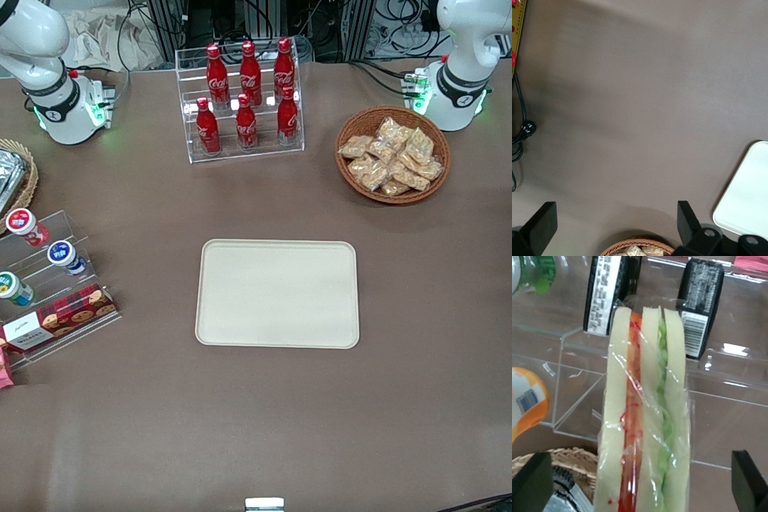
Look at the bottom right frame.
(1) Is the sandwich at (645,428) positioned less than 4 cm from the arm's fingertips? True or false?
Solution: true
